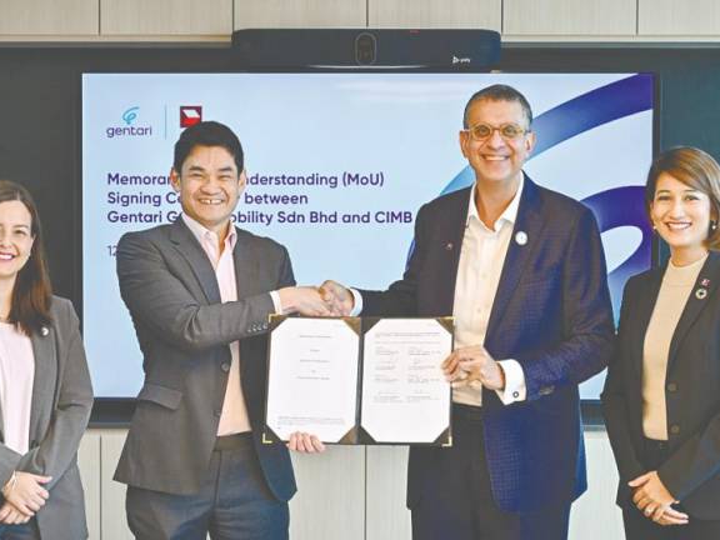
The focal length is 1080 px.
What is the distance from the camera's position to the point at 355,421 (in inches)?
116

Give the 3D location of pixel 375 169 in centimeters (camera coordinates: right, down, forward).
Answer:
(7, -44, 476)

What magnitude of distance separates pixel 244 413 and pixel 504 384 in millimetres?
721

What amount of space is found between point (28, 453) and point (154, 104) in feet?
7.41

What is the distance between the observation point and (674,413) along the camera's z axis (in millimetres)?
2787

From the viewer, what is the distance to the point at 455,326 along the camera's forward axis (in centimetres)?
296

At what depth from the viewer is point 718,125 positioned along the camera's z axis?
494cm

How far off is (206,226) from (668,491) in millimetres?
1397

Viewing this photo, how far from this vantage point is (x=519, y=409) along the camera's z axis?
9.36 ft

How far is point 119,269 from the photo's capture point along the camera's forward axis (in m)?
2.97

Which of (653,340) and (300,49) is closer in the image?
(653,340)

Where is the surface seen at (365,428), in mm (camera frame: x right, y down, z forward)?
(15, 430, 2952)

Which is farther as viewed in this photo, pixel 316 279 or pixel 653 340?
pixel 316 279

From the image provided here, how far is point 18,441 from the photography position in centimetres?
279

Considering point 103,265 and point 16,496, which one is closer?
point 16,496

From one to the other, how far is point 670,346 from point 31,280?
1.69m

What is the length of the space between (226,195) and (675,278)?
1221mm

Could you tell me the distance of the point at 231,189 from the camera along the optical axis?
2970 millimetres

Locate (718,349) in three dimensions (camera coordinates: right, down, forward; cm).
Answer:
(90, 20, 276)

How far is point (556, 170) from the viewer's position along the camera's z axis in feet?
15.7

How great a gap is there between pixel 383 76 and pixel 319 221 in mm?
692
